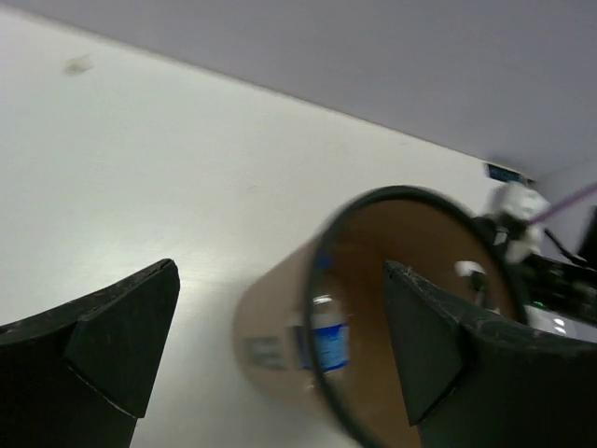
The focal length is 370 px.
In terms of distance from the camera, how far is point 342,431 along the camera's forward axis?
0.207 metres

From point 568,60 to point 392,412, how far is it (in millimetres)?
503

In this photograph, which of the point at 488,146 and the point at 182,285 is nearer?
the point at 182,285

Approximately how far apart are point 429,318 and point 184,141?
44.0 centimetres

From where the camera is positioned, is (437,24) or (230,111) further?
(230,111)

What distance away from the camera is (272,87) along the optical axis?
21.81 inches

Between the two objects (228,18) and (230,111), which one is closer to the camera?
(228,18)

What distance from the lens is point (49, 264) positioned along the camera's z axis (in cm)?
37.7

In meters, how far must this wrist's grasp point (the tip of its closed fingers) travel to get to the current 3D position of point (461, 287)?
0.234

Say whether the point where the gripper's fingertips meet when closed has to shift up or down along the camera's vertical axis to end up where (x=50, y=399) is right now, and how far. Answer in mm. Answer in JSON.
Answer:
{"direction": "down", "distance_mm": 18}

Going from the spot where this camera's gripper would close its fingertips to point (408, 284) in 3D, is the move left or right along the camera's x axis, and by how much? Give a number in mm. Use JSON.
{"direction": "right", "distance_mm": 42}

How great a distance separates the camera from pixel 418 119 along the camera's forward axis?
61.2 centimetres

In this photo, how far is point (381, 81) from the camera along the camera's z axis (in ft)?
1.756

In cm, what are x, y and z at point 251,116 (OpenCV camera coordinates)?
(-5.8, -16.1, 52.9)

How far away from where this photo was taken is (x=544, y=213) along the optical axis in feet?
1.161

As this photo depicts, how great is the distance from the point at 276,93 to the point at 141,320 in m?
0.503

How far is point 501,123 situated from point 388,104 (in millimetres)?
204

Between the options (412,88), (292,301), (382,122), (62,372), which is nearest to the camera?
(62,372)

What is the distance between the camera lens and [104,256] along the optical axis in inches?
15.74

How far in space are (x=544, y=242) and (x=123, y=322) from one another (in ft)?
2.875

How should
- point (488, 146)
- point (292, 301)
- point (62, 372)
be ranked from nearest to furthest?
point (62, 372), point (292, 301), point (488, 146)

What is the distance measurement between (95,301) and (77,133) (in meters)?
0.403

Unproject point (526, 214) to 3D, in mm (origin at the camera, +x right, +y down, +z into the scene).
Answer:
(224, -13, 346)

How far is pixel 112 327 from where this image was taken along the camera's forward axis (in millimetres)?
97

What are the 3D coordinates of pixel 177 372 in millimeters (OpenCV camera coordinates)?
(-124, 158, 396)

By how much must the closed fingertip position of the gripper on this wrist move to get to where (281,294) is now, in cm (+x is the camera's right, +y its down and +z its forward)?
(-0.3, 3.6, 13.8)

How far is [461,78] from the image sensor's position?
521 mm
